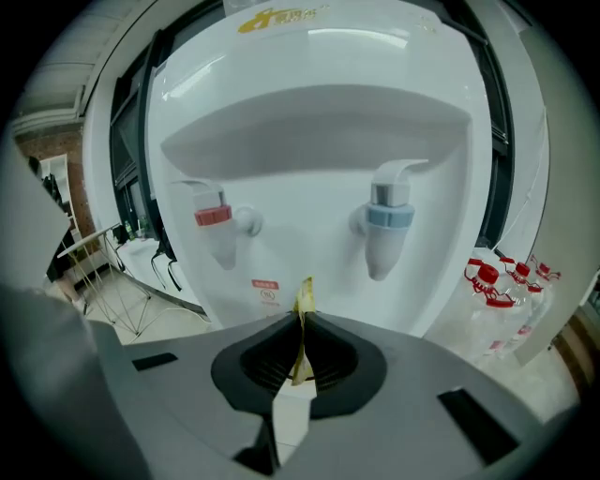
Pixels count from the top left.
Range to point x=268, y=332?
Estimated at 8 cm.

